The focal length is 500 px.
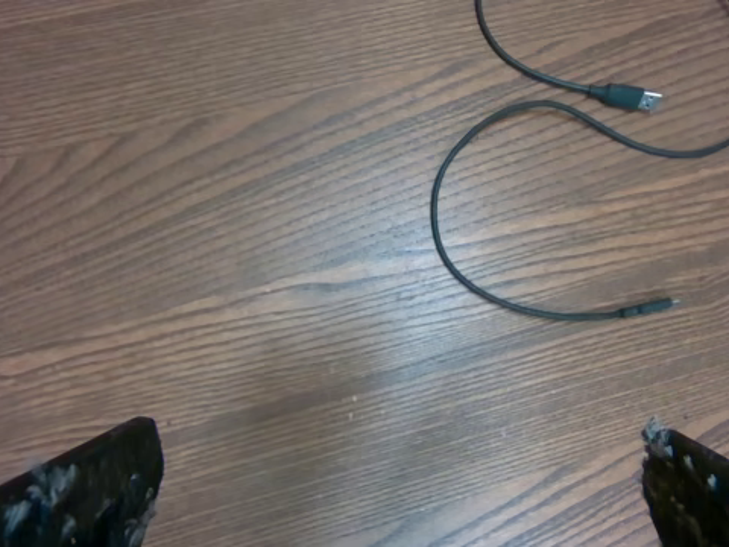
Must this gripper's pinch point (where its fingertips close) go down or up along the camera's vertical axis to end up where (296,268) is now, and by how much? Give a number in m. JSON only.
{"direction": "up", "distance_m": 0.037}

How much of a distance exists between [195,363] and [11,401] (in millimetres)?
108

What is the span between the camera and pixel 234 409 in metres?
0.31

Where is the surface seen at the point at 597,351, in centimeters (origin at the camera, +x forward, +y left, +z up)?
(31.6, -15.6, -5.2)

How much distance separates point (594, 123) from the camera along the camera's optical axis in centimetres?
33.4

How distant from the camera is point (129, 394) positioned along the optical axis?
0.31 metres

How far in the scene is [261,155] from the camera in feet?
1.10

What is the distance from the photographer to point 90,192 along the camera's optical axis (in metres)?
0.33

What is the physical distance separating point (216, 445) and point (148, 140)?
201 millimetres

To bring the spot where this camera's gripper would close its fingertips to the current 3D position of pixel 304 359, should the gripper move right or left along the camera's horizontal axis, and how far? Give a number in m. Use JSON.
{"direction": "left", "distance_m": 0.045}

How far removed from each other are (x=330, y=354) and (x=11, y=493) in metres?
0.25

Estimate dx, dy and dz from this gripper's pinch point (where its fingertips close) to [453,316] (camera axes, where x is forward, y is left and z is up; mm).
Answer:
(225, -50, 6)

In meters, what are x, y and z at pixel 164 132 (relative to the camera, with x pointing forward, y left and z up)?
(0.337, 0.130, 0.092)

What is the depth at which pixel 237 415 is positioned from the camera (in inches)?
12.27

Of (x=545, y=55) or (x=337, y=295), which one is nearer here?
(x=337, y=295)

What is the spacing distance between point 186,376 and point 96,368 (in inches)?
2.12

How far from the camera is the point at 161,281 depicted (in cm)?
32.3

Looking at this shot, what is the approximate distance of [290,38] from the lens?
347 millimetres

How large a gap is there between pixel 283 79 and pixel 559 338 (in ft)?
0.84

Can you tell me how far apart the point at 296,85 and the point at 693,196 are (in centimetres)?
29.0

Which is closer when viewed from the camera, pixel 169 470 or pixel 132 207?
pixel 169 470

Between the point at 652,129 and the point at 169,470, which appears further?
the point at 652,129

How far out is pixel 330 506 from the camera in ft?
1.00

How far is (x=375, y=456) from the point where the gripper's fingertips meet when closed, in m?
0.23

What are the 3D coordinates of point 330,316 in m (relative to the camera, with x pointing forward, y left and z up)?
(0.320, 0.021, -0.028)
